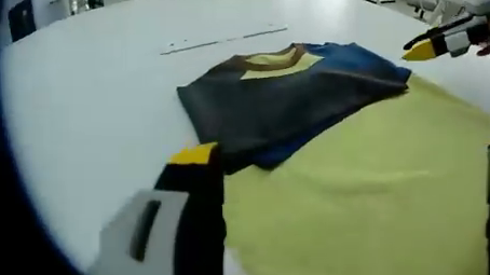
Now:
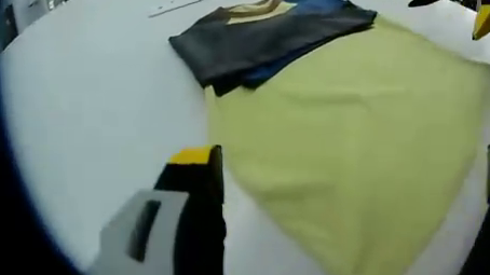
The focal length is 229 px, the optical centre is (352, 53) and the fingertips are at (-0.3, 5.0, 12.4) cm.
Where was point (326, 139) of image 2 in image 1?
[348, 239]
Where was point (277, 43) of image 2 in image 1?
[298, 113]
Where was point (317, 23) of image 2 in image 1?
[344, 85]
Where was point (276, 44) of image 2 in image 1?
[297, 114]
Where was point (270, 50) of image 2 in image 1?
[289, 122]
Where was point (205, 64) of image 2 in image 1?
[214, 133]
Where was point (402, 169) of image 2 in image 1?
[426, 271]
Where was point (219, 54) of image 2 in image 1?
[231, 121]
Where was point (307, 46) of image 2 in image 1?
[332, 118]
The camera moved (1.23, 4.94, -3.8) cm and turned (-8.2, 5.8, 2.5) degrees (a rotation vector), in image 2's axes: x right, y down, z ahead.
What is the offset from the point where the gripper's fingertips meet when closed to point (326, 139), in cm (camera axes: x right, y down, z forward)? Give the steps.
Same point in image 1: (348, 239)
Lens distortion: too large to triangulate
Depth: about 19.3 cm
Right of the camera: about -2.4 cm
Down from the camera: about 7.7 cm
Offset = (right, down, depth) - fingertips = (-2.4, 7.7, 19.3) - (-0.3, 5.0, 12.4) = (-2.1, 2.7, 6.9) cm
Would closing now pinch that exact spot? no
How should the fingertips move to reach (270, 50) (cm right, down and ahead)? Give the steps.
Same point in image 1: (289, 122)
Lens distortion: too large to triangulate
Depth: about 28.0 cm
Right of the camera: about -10.6 cm
Down from the camera: about -0.4 cm
Offset = (right, down, depth) - fingertips = (-10.6, -0.4, 28.0) - (-0.3, 5.0, 12.4) = (-10.3, -5.4, 15.6) cm
Would closing now pinch that exact spot? no
